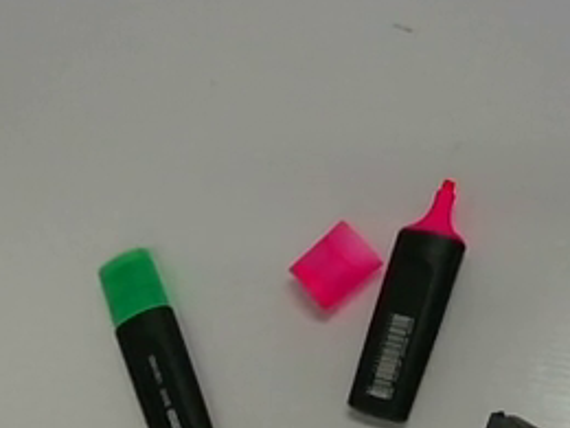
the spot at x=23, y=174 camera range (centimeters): 44.0
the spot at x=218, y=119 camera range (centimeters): 41.7
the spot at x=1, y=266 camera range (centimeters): 41.7
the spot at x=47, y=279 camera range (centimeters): 40.4
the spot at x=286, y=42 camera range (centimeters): 42.5
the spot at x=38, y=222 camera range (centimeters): 42.2
